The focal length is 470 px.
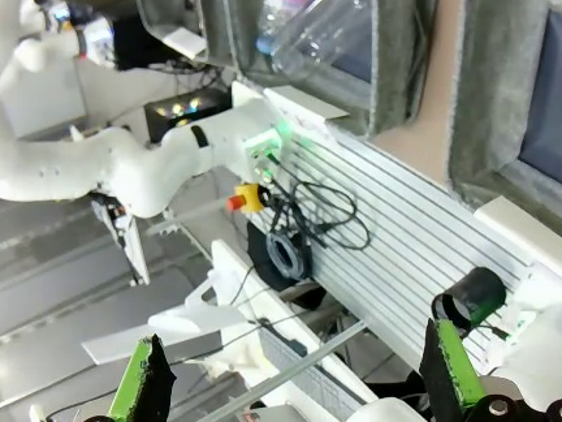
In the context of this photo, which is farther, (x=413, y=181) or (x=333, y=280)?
(x=333, y=280)

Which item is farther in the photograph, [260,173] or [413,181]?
[260,173]

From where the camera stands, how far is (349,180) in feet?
3.086

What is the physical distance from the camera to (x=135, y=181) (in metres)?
0.944

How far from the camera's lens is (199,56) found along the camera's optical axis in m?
0.792

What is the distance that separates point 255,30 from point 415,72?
27.9 centimetres

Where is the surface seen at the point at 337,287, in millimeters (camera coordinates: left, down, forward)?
(-135, 181, 1116)

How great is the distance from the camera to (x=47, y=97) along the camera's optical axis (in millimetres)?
4638

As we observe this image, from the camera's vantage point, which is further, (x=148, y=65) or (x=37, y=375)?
(x=37, y=375)

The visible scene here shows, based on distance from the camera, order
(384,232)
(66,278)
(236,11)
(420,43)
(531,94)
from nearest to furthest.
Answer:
(531,94), (420,43), (236,11), (384,232), (66,278)

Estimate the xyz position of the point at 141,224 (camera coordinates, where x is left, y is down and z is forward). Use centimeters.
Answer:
(73.0, 6.8, 240.5)

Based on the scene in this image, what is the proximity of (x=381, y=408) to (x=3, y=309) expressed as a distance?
3.928 m

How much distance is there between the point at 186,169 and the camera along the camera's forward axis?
3.339 ft

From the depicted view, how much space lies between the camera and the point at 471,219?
71.5 cm

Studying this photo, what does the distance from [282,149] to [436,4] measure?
25.33 inches

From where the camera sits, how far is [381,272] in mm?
957

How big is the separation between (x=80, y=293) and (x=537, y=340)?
3.808m

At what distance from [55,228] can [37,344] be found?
1263 mm

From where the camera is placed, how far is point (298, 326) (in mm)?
1145

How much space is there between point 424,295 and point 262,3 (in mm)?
597

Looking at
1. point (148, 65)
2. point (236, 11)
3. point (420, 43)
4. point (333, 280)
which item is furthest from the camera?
point (148, 65)

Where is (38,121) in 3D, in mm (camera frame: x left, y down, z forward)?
(2669, -1003, 4706)

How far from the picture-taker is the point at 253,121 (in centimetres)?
106.1
